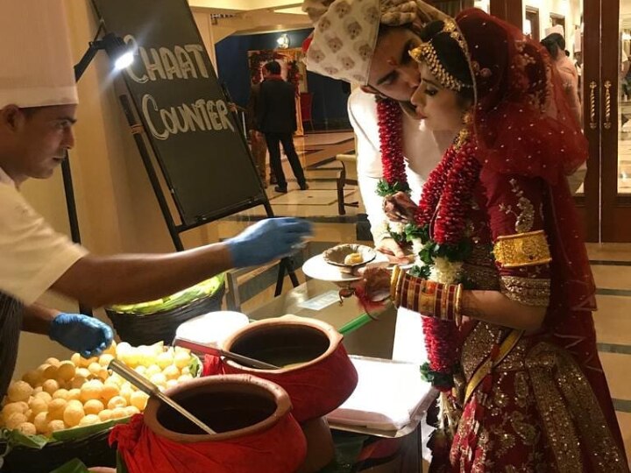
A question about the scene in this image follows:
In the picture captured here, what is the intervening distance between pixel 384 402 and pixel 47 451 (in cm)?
62

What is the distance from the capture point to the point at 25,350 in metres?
2.51

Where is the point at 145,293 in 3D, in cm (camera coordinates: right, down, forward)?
(-29, 10, 113)

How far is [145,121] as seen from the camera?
2.85m

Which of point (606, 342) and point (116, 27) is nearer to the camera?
point (116, 27)

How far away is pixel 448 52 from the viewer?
4.37ft

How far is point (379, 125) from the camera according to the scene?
198cm

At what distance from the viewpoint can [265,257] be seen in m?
1.18

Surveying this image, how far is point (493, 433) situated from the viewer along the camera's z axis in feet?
4.58

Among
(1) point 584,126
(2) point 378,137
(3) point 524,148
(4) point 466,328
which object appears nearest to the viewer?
(3) point 524,148

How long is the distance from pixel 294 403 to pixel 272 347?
0.22 m

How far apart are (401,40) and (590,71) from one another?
3965 millimetres

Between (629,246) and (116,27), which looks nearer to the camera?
(116,27)

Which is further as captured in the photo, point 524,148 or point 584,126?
point 584,126

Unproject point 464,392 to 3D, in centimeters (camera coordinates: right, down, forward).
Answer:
(34, 35, 151)

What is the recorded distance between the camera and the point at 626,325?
3795 mm

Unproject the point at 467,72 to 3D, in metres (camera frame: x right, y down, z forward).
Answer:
(0.30, -0.33, 1.33)

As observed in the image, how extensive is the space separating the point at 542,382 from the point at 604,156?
169 inches

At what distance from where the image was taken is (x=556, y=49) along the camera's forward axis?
4453 mm

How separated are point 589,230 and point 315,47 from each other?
4246mm

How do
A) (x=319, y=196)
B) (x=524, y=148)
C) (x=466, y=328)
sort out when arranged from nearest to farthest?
(x=524, y=148)
(x=466, y=328)
(x=319, y=196)

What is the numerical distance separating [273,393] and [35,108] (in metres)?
0.68

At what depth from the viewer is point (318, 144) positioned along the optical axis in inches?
519
